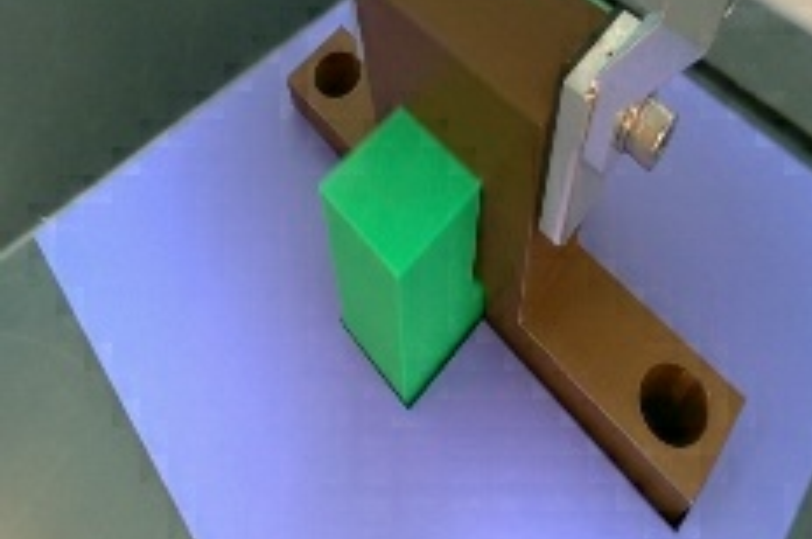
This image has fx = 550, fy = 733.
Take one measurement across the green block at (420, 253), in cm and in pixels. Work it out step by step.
Physical size ≈ 3.9 cm
Edge pixels: (337, 269), (475, 244)
Size in pixels = √((475 − 337)² + (269 − 244)²) = 140 px
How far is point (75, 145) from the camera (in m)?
0.26
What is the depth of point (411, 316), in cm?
14.4
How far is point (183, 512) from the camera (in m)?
0.15
